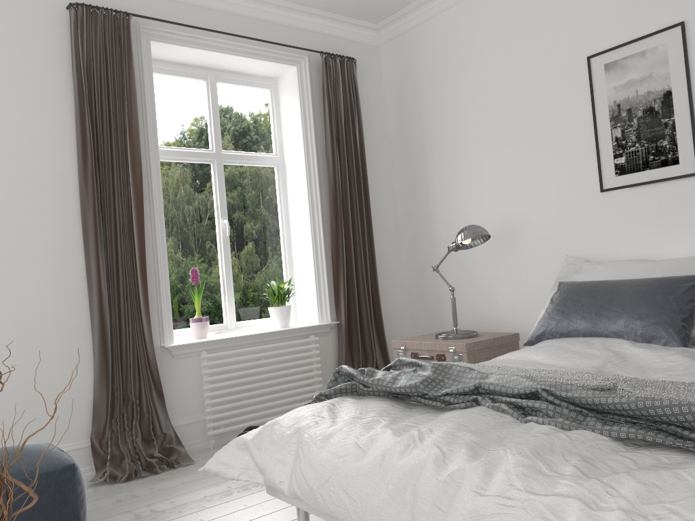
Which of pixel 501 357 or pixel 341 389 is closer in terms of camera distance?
pixel 341 389

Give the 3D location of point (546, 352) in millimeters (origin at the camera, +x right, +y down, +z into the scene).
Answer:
(935, 433, 2835)

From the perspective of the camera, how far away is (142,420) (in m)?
3.49

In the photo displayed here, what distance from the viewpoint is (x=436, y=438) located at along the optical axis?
1.69m

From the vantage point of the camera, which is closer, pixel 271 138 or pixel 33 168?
pixel 33 168

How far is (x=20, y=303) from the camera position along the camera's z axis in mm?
3239

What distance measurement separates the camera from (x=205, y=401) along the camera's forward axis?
147 inches

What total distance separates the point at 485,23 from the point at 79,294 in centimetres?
316

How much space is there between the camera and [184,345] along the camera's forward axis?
371 cm

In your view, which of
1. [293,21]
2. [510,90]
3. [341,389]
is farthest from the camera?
[293,21]

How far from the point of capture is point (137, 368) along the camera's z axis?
11.5ft

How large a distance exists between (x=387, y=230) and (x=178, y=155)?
5.70 feet

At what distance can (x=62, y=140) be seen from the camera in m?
3.43

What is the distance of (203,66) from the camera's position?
436 centimetres

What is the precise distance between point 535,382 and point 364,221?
2848mm

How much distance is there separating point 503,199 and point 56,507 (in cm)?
314

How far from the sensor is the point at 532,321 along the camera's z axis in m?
3.97

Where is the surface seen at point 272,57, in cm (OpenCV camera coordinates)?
(-55, -148, 438)

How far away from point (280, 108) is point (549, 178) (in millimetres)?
2129

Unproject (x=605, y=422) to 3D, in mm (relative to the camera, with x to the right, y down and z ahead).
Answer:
(697, 438, 1628)

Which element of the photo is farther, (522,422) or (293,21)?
(293,21)

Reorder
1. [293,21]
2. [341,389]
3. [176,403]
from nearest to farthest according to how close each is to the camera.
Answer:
[341,389] → [176,403] → [293,21]

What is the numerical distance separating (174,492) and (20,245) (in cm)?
156
